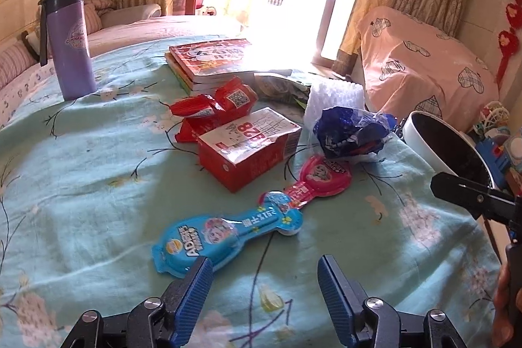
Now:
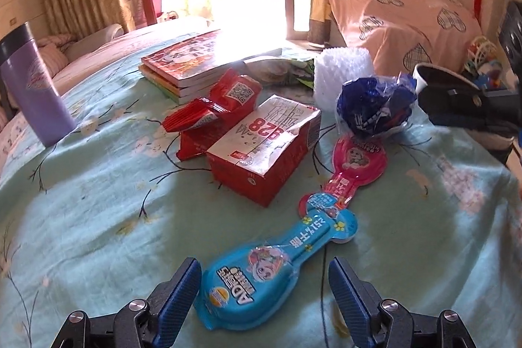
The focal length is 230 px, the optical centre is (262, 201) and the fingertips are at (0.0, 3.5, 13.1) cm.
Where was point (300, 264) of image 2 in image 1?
[245, 240]
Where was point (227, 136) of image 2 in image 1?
[218, 130]
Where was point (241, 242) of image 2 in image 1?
[204, 213]
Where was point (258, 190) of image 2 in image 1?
[229, 176]
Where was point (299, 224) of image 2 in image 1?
[253, 210]
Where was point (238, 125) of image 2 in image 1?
[229, 124]
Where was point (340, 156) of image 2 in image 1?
[307, 169]
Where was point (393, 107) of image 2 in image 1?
[364, 138]
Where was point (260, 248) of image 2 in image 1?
[216, 219]
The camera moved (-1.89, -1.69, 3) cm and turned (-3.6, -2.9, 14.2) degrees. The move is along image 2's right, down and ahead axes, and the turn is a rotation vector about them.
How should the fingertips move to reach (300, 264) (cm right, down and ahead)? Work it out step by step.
In image 1: (245, 240)
Lens distortion: small
Corrected for the turn = (245, 240) rotated by (3.6, 2.9, -14.2) degrees = (265, 227)
Disparity in y = 227 − 264 = -37 px
Pixels from centre = 227 − 201 = 26 px
Depth = (focal length × move down − pixels from centre × move ahead) ÷ disparity = (230 × (-1.69) − 26 × 3) ÷ (-37) = (-388.7 − 78) ÷ (-37) = -466.7 ÷ (-37) = 12.6 cm
Right of the camera ≈ 2.2 cm
Down from the camera ≈ 3.6 cm
From the fingertips = (right, down, depth) − fingertips = (2.2, 3.6, 12.6) − (0.0, 3.5, 13.1) = (2.2, 0.1, -0.5) cm
Between the fingers? maybe
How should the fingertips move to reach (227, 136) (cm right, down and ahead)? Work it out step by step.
In image 1: (218, 130)
Lens distortion: too large to triangulate
Depth by eye ≈ 15.2 cm
Right of the camera ≈ -2.4 cm
Down from the camera ≈ -4.5 cm
From the fingertips = (right, down, depth) − fingertips = (-2.4, -4.5, 15.2) − (0.0, 3.5, 13.1) = (-2.4, -8.0, 2.1) cm
Between the fingers? no
